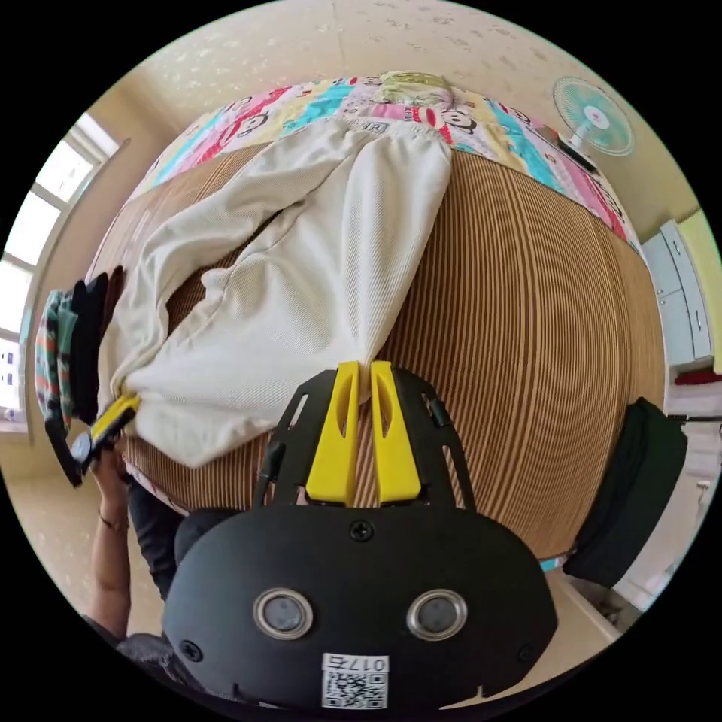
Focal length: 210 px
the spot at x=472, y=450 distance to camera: 155 millimeters
